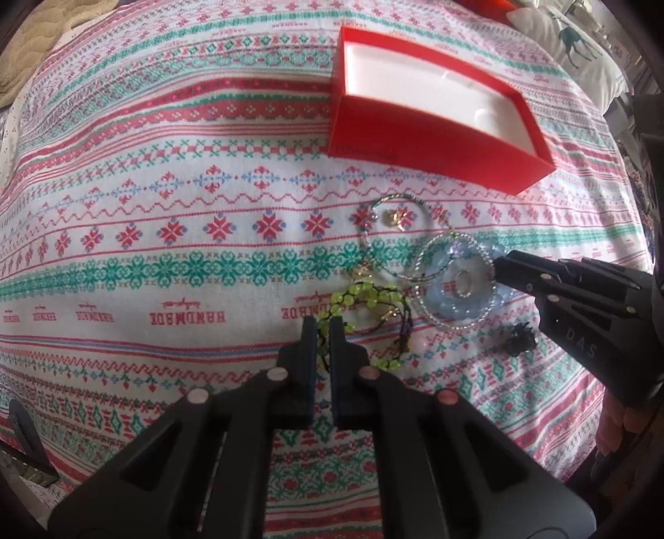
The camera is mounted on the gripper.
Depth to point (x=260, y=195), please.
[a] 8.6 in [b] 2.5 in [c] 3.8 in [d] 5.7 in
[d]
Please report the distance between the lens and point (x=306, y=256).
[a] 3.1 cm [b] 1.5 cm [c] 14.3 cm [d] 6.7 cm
[c]
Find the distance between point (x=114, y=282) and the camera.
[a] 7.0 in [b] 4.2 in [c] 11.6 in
[b]
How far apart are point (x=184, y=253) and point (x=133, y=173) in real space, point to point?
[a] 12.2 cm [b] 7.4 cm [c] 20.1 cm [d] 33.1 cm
[b]
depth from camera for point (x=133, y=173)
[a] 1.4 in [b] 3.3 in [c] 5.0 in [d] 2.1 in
[c]
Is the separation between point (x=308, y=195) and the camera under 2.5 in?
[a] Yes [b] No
[b]
